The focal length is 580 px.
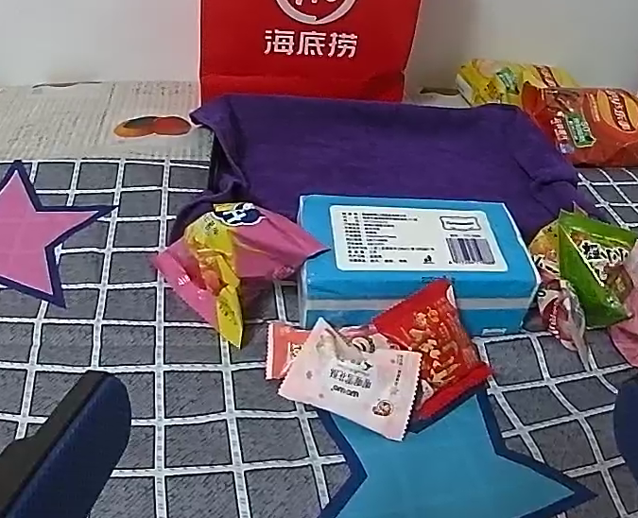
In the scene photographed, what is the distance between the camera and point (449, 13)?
0.689 meters

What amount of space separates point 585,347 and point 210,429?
0.270 m

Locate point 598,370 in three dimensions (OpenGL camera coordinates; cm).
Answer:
(20.2, -8.5, -38.5)

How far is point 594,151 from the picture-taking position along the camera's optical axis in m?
0.593

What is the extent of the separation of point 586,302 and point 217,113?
0.374 metres

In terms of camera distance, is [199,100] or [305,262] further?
[199,100]

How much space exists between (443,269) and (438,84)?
46.8 centimetres

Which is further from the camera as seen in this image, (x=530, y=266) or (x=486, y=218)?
(x=486, y=218)

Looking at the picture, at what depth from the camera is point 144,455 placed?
0.998ft

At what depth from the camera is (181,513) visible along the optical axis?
27.8 centimetres

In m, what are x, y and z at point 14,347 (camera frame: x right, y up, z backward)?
(-0.204, -0.062, -0.348)

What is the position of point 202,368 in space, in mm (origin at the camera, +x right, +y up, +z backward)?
(-74, -69, -360)

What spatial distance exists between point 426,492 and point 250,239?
18.6cm

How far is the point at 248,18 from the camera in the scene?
0.546 m

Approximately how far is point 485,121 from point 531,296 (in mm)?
295

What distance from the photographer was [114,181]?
1.631ft

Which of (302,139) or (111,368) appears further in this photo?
(302,139)

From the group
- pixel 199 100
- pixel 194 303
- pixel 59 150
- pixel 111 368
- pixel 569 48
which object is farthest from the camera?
pixel 569 48

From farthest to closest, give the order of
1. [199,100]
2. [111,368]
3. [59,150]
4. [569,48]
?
1. [569,48]
2. [199,100]
3. [59,150]
4. [111,368]

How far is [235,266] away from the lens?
36.8cm

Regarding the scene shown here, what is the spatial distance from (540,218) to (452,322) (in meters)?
0.214

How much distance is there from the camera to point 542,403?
0.356m

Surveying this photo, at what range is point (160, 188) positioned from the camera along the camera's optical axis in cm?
49.8
